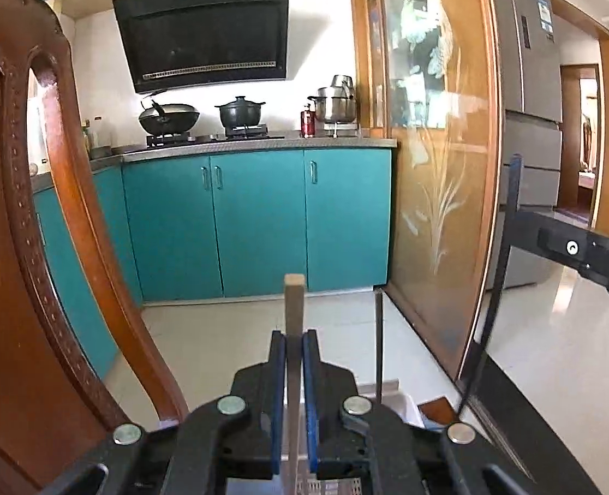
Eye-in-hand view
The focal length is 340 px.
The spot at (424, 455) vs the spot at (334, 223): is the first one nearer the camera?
Yes.
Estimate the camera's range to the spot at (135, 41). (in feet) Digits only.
4.5
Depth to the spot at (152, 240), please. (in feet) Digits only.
4.9
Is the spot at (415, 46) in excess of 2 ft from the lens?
Yes.
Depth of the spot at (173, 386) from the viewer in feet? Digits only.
1.2
